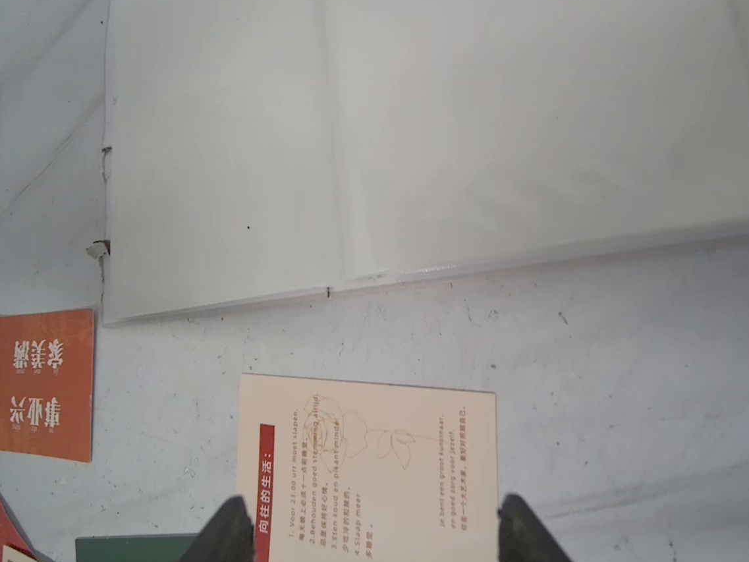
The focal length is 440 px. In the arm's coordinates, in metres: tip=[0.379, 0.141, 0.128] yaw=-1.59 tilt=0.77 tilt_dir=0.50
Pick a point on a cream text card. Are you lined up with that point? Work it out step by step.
Cream text card: at (373, 490)
Where the gripper would land if lowered vertically: (483, 439)
Error right in the picture ≈ -0.054 m
Error up in the picture ≈ -0.026 m
Picture right, in the arm's axes = (cos(yaw), sin(yaw)) = (cos(-1.59), sin(-1.59)) = (-0.019, -1.000)
Picture up, in the arm's axes = (-sin(yaw), cos(yaw)) = (1.000, -0.019)
Move = error right × picture right + error up × picture up = -0.054 × (-0.019, -1.000) + (-0.026) × (1.000, -0.019) = (-0.025, 0.054) m
Goal = tip + move = (0.379, 0.141) + (-0.025, 0.054) = (0.354, 0.195) m
Distance to move = √((-0.025)² + 0.054²) = 0.060 m
Lined up (within 0.02 m)? 0.060 ≥ 0.02, so no
